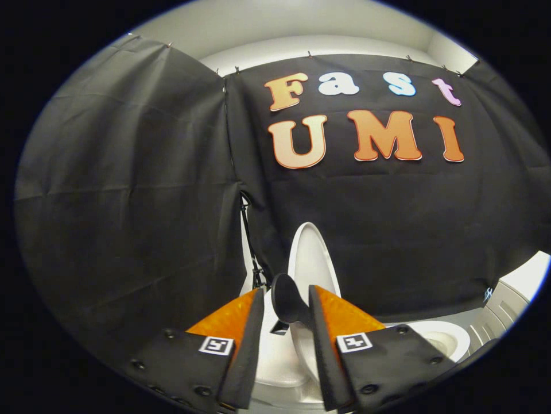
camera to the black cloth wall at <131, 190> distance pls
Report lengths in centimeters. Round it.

53

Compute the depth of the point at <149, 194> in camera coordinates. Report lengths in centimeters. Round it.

61

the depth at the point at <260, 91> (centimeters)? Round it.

105

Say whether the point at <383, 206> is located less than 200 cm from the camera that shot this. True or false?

true

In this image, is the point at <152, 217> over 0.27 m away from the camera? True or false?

true

